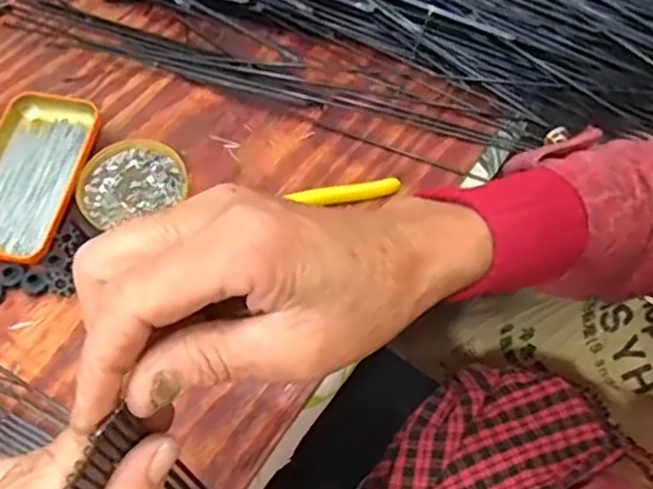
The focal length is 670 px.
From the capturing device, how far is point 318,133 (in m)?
0.55

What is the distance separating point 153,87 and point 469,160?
0.28 meters

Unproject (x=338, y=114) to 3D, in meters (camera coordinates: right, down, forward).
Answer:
(0.010, -0.108, 0.559)

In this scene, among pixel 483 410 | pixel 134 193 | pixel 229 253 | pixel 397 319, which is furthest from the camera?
pixel 483 410

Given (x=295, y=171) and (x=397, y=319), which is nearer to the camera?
(x=397, y=319)

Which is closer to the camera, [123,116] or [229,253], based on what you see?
[229,253]

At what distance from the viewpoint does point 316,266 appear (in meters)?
0.22

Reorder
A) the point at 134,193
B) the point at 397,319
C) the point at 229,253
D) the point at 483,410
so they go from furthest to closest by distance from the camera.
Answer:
the point at 483,410, the point at 134,193, the point at 397,319, the point at 229,253

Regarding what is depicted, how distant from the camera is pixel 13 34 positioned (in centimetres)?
60.3

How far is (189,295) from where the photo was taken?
20.5 centimetres

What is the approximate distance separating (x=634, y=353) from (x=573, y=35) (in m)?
0.37

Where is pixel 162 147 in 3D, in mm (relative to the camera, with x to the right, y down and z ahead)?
(-132, -77, 534)

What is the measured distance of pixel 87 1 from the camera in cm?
62.1

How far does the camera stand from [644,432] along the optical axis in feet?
2.64

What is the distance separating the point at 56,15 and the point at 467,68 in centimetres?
37.1

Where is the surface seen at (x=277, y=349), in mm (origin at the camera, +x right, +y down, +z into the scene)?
(-17, 35, 222)

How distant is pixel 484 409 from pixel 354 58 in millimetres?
324

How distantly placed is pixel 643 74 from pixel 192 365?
48.6 cm

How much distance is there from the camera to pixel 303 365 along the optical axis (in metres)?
0.22

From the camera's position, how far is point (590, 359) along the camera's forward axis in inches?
30.86

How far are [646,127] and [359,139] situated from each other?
238 mm

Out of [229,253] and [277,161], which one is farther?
[277,161]

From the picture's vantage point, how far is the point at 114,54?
0.59 m
